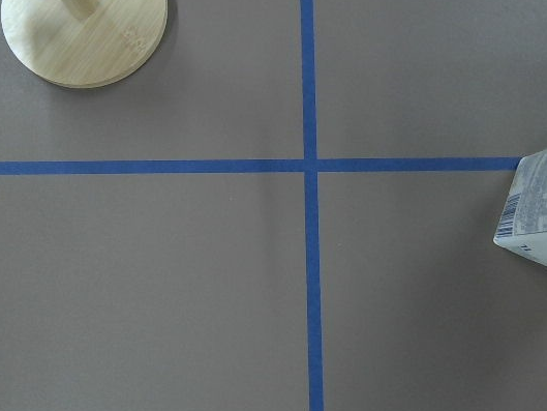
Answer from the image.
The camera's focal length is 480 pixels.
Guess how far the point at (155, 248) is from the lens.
356 millimetres.

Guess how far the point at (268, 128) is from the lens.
370 millimetres.

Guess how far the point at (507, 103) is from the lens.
378 millimetres.

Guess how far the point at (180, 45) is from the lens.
376 millimetres.

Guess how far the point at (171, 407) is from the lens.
343 millimetres.

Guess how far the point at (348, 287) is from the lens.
357 millimetres.

